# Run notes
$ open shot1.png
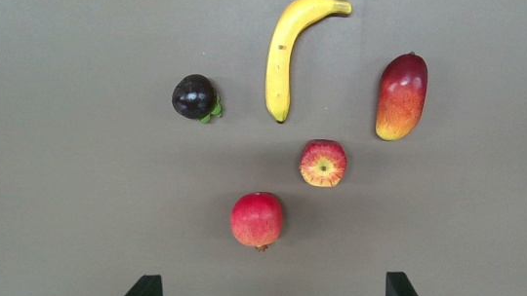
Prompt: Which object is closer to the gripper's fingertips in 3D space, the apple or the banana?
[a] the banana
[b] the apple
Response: b

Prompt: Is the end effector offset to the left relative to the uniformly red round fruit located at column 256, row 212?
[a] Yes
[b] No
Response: b

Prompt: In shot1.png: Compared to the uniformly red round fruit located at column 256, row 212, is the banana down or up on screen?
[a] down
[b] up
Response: b

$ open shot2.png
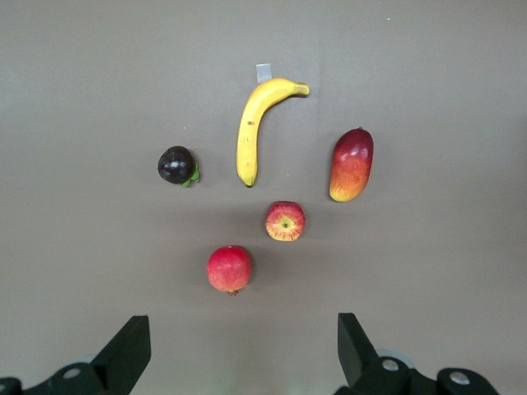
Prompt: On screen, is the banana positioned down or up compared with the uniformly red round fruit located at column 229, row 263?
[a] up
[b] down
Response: a

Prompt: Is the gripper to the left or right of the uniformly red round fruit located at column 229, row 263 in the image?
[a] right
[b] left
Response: a

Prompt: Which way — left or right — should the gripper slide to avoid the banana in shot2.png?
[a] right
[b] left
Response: b

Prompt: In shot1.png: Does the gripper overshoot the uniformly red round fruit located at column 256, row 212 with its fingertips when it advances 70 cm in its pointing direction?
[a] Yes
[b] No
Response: a

